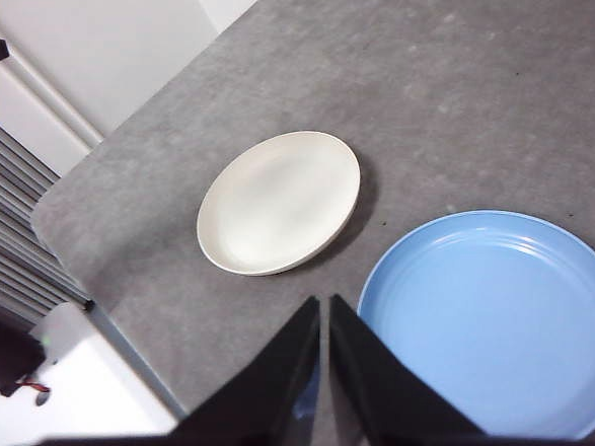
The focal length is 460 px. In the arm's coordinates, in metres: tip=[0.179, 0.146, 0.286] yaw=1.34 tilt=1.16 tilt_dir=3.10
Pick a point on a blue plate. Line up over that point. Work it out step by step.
Blue plate: pixel (497, 320)
Spot straight below the gripper: below the picture
Offset right in the picture ≈ 0.042 m
Offset up in the picture ≈ 0.119 m
Picture right, in the arm's axes = (cos(yaw), sin(yaw)) = (cos(1.34), sin(1.34)) = (0.229, 0.973)
Picture up, in the arm's axes = (-sin(yaw), cos(yaw)) = (-0.973, 0.229)
Move = offset right · picture right + offset up · picture up = 0.042 · (0.229, 0.973) + 0.119 · (-0.973, 0.229) = (-0.106, 0.068) m
Goal = tip + move = (0.179, 0.146) + (-0.106, 0.068) = (0.073, 0.214) m
Distance to move = √((-0.106)² + 0.068²) = 0.126 m
Already lined up (within 0.02 m)? 0.126 ≥ 0.02, so no
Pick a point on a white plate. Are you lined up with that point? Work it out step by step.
White plate: pixel (279, 200)
Spot straight below the gripper: below the picture
Offset right in the picture ≈ -0.157 m
Offset up in the picture ≈ 0.305 m
Picture right, in the arm's axes = (cos(yaw), sin(yaw)) = (cos(1.34), sin(1.34)) = (0.229, 0.973)
Picture up, in the arm's axes = (-sin(yaw), cos(yaw)) = (-0.973, 0.229)
Move = offset right · picture right + offset up · picture up = -0.157 · (0.229, 0.973) + 0.305 · (-0.973, 0.229) = (-0.333, -0.083) m
Goal = tip + move = (0.179, 0.146) + (-0.333, -0.083) = (-0.154, 0.063) m
Distance to move = √((-0.333)² + (-0.083)²) = 0.343 m
Lined up (within 0.02 m)? 0.343 ≥ 0.02, so no
